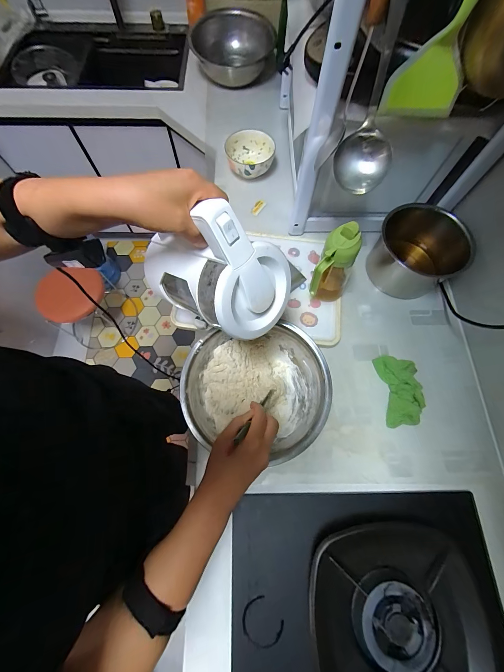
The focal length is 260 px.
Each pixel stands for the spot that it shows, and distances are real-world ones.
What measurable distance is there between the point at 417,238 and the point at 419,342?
0.811 feet

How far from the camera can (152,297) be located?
1497 mm

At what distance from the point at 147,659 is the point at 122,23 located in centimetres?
168.9

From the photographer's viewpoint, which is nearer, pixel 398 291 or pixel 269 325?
pixel 269 325

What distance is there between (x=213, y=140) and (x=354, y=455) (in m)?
1.14

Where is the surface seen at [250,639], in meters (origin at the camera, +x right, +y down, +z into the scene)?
(-0.003, 0.483, 0.421)

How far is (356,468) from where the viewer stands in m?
0.51

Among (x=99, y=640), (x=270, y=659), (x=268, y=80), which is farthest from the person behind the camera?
(x=268, y=80)

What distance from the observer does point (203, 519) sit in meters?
0.30

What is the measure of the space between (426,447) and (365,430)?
0.419 ft

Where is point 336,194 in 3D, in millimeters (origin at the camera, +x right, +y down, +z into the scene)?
(203, -341, 638)

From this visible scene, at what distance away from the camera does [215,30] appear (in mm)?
874

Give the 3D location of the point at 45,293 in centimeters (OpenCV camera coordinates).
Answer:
(-78.6, -16.1, 100.8)

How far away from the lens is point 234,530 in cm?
47.7

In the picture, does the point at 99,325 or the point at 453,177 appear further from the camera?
the point at 99,325

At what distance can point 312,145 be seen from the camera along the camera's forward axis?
0.49m

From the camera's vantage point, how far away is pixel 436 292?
2.086ft

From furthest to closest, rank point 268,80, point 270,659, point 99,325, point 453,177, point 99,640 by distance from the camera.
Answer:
point 99,325 → point 268,80 → point 453,177 → point 270,659 → point 99,640

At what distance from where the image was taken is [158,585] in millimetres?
274

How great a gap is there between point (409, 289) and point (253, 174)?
514 mm

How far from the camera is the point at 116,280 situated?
59.75 inches

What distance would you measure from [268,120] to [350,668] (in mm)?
1366

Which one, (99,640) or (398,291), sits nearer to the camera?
(99,640)
